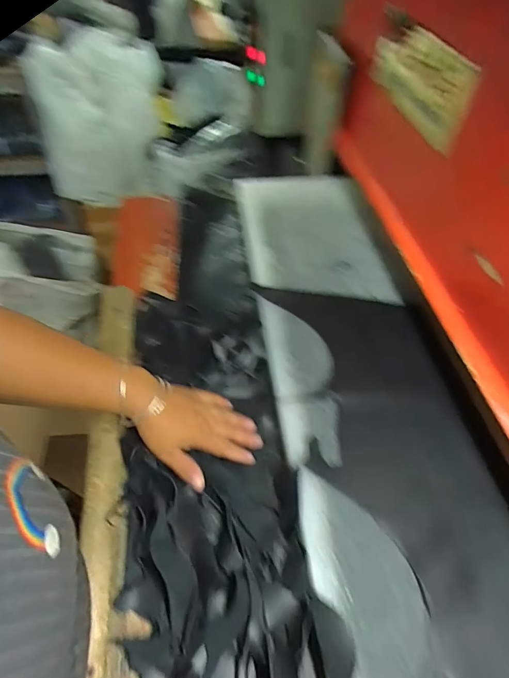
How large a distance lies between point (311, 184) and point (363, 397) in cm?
49.1

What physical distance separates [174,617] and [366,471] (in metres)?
0.26

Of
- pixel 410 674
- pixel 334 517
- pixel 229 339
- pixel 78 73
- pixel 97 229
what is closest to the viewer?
pixel 410 674

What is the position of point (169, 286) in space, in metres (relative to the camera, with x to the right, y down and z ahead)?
(-0.144, -0.088, 0.689)

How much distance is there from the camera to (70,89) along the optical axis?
3.511 ft

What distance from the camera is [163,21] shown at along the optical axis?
5.137ft

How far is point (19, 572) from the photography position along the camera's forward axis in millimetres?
225

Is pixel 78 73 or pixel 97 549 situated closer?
pixel 97 549

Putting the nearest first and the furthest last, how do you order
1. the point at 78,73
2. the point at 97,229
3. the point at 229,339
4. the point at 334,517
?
the point at 334,517 < the point at 229,339 < the point at 78,73 < the point at 97,229

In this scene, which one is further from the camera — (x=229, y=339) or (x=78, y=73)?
(x=78, y=73)

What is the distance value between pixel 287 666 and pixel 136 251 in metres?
1.35

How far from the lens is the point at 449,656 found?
1.271 ft

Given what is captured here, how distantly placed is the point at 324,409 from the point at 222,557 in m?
0.21

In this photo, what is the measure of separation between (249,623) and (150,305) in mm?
437

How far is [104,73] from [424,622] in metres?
1.40

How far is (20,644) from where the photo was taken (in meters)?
0.21

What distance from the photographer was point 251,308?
68.8 cm

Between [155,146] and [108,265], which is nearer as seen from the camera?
[155,146]

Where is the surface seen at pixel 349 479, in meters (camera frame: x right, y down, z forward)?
(0.114, 0.168, 0.488)

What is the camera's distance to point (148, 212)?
52.35 inches

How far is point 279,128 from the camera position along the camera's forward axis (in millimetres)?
1356

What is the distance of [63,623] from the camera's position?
253 millimetres

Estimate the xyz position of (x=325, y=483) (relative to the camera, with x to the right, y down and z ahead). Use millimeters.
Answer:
(83, 170, 480)
